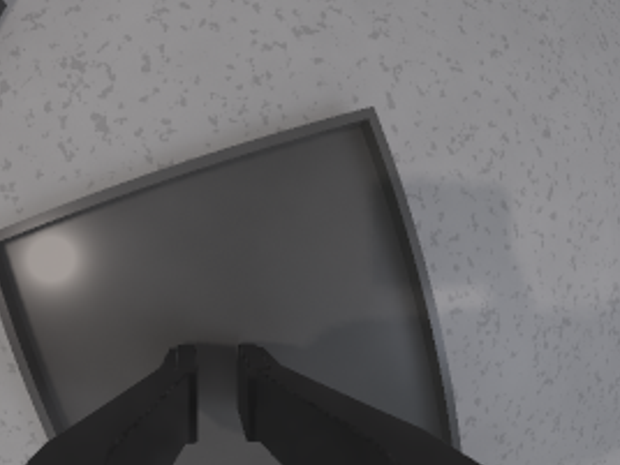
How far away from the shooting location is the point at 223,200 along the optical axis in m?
0.154

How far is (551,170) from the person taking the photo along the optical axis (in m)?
0.198

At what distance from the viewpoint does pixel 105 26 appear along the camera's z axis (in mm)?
149

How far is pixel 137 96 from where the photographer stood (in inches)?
5.94

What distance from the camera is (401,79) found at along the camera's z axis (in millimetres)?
178

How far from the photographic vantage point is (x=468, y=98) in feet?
0.612

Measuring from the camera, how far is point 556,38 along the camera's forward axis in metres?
0.206

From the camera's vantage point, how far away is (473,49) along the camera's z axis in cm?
18.9

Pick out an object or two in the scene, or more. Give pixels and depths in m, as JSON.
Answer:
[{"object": "tray", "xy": [218, 285], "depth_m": 0.153}]
